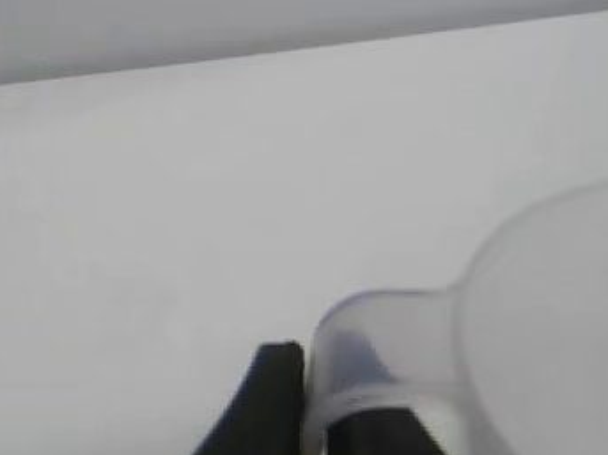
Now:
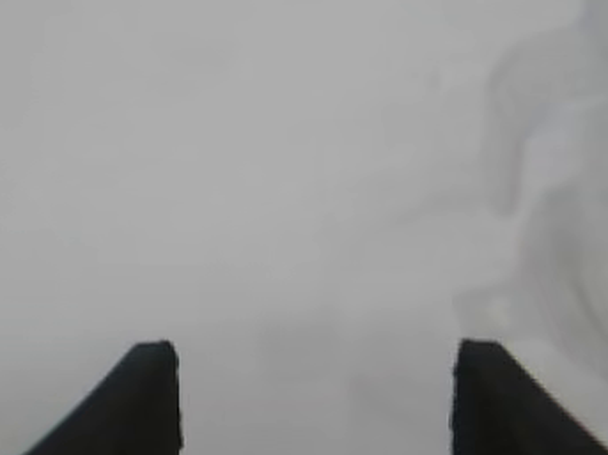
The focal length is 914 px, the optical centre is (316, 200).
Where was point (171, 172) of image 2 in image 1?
out of view
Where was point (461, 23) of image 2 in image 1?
[434, 296]
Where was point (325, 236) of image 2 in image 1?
out of view
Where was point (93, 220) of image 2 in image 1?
out of view
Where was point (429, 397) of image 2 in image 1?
out of view
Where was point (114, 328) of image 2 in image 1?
out of view
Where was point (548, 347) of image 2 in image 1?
out of view
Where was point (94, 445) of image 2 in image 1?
on the gripper
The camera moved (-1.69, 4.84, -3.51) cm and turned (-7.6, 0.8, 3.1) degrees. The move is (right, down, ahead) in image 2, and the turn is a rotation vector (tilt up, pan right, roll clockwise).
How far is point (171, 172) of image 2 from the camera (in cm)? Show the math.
Same point in image 1: out of view, so can't triangulate
Depth by eye ≈ 26.5 cm
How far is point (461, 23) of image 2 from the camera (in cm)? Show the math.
Same point in image 1: (434, 296)
Lens distortion: small
With the camera's turn undone = (434, 296) rotated by (7.6, -0.8, -3.1) degrees = (422, 168)
Shift in y = 168 - 23 = 145 px
Pixels from centre = 168 - 200 = -32 px
Depth = (focal length × move down - pixels from centre × move ahead) / shift = (914 × 4.84 - (-32) × (-3.51)) / 145 = (4423.76 - 112.32) / 145 = 4311.44 / 145 = 29.7 cm
